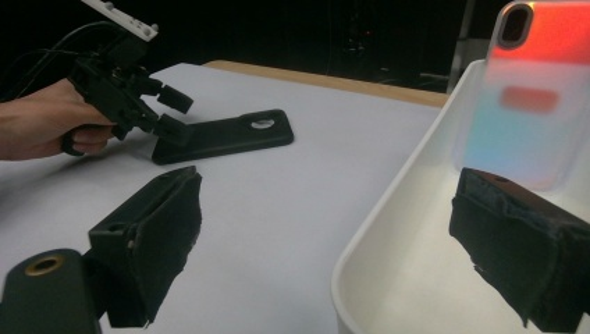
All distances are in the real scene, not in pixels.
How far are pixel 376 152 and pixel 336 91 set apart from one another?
181 millimetres

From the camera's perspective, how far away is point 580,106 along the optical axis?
0.231 metres

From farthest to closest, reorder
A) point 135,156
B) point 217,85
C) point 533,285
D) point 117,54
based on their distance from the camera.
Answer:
point 217,85
point 135,156
point 117,54
point 533,285

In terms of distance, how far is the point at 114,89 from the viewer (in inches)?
11.40

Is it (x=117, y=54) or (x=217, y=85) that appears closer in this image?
(x=117, y=54)

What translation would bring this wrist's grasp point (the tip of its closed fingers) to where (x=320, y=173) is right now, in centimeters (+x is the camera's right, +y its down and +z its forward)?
(1.8, 0.0, 19.3)

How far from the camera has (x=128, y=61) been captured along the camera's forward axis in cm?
31.1

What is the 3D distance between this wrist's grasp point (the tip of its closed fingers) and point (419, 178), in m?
0.094

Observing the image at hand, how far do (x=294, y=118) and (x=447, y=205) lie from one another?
0.729 feet

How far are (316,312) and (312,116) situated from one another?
0.272m

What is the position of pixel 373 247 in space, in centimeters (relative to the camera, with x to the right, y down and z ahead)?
(3.5, 3.6, 13.4)

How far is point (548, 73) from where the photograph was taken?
0.235 metres

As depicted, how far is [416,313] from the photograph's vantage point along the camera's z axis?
18.3cm

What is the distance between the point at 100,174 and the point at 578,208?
17.83 inches

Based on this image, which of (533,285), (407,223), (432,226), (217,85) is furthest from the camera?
(217,85)

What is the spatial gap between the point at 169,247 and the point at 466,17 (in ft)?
5.680

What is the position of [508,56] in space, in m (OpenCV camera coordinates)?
(0.175, -0.090, 0.244)

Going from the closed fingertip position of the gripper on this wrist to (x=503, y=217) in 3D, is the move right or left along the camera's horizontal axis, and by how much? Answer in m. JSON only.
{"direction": "right", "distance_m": 0.043}

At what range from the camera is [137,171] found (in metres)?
0.334

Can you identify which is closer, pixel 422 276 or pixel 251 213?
pixel 422 276

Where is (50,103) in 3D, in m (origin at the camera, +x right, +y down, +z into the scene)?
(-0.241, -0.062, 0.296)

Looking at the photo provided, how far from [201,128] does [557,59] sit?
0.356 meters

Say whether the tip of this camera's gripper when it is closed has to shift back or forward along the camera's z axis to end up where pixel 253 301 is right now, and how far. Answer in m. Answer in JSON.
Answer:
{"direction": "forward", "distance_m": 0.087}

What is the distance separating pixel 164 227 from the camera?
0.073 meters

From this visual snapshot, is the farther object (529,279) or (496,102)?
(496,102)

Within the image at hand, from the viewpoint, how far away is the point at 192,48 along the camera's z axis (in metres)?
1.436

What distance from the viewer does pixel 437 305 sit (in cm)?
18.6
